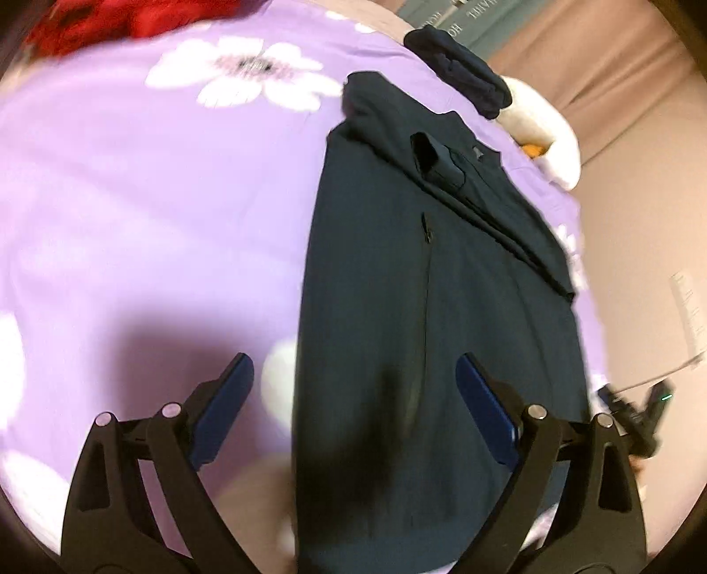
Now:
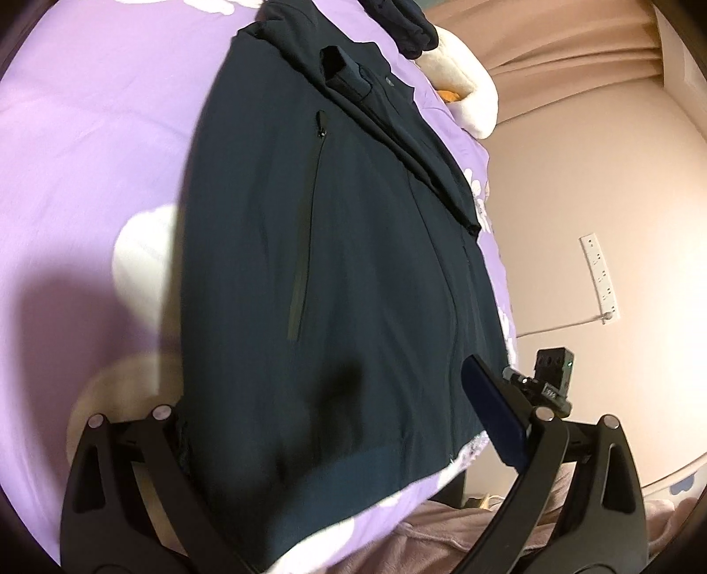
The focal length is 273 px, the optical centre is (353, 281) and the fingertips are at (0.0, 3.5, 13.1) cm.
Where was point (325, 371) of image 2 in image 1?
[430, 462]
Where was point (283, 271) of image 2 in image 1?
[403, 381]
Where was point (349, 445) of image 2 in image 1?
[440, 517]
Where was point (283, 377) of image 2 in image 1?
[397, 468]
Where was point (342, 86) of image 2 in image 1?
[438, 180]
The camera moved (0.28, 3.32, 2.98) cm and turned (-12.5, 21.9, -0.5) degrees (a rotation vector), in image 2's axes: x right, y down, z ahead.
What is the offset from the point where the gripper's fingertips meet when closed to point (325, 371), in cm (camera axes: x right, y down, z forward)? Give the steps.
Match in image 1: (430, 462)
Lens distortion: too large to triangulate
Depth by eye ≈ 15.0 cm
Right of the camera ≈ -1.6 cm
Down from the camera ≈ 5.1 cm
Offset = (right, down, depth) − fingertips = (-1.6, 5.1, 15.0) − (0.0, 3.5, 13.1) = (-1.6, 1.6, 1.9) cm
Between the fingers? no
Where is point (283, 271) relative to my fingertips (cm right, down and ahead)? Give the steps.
Match in image 1: (403, 381)
Lens distortion: too large to triangulate
Depth by eye ≈ 14.6 cm
Right of the camera = (x − centre x) × depth ÷ focal length = (283 − 353) × 14.6 ÷ 273 = -3.7 cm
Down from the camera = (y − centre y) × depth ÷ focal length = (271 − 281) × 14.6 ÷ 273 = -0.5 cm
Offset = (right, down, depth) − fingertips = (-3.7, -0.5, 14.6) − (0.0, 3.5, 13.1) = (-3.7, -4.0, 1.5) cm
Between the fingers? no
